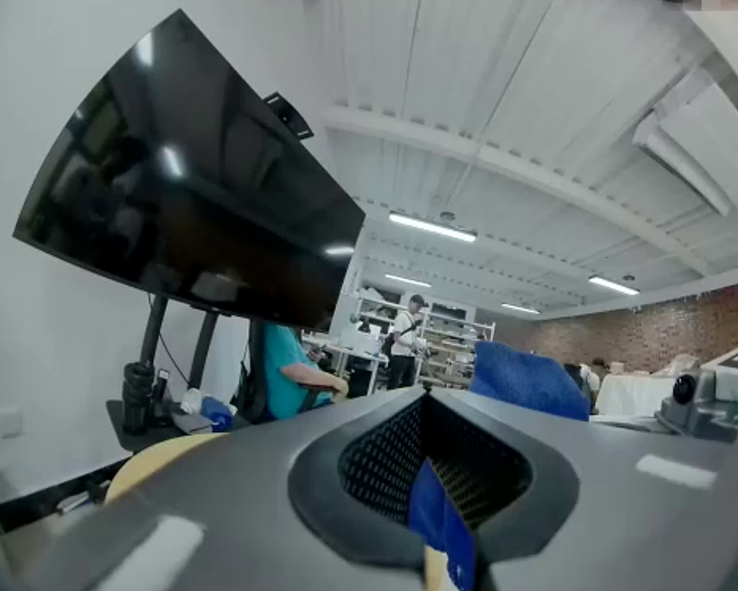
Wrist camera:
(1) is the cloth at [526, 382] closer than 0.3 m to the camera
(yes/no)
Solution: yes
(2) what is distance between the cloth at [526, 382] and the surface at [369, 222]
[meters]
Solution: about 4.33 m
(3) What's farther from the viewpoint: the surface at [369, 222] or the surface at [338, 228]?
Solution: the surface at [369, 222]
(4) What's the camera's distance to the surface at [350, 228] in meters?
Solution: about 1.28 m
(5) the surface at [323, 148] further from lens than the surface at [363, 365]
(yes/no)
Solution: no
